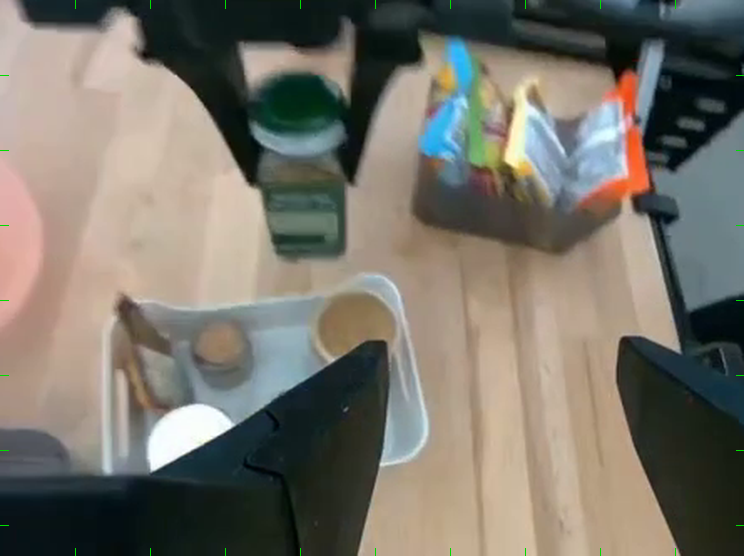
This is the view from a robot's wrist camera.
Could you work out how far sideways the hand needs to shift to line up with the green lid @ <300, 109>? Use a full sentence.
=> Seen from the wrist camera, the green lid @ <300, 109> is offset from the fingertips by 0.078 metres left.
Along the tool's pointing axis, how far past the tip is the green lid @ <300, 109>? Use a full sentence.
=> Along the tool axis, the green lid @ <300, 109> sits beyond the tool tip by 0.154 metres.
